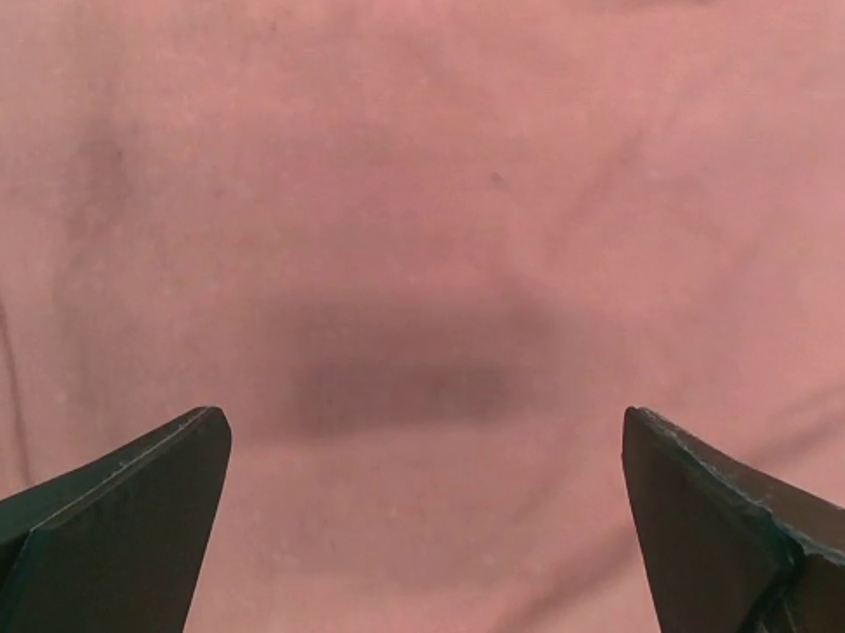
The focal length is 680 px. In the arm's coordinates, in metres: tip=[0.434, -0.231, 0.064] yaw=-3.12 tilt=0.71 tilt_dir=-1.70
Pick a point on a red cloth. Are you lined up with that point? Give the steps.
Red cloth: at (423, 178)
Going straight down, the gripper lands at: (408, 372)
Offset right in the image: about 0.004 m
Offset up in the image: about 0.055 m
Image right, in the arm's axes = (cos(yaw), sin(yaw)) = (cos(-3.12), sin(-3.12)) = (-1.000, -0.022)
Image up, in the arm's axes = (-sin(yaw), cos(yaw)) = (0.022, -1.000)
Move = offset right * image right + offset up * image up = 0.004 * (-1.000, -0.022) + 0.055 * (0.022, -1.000) = (-0.003, -0.055) m
Target = tip + move = (0.434, -0.231) + (-0.003, -0.055) = (0.431, -0.286) m
Length of the move = sqrt((-0.003)^2 + (-0.055)^2) = 0.055 m
Lined up (within 0.02 m)? 0.055 >= 0.02, so no
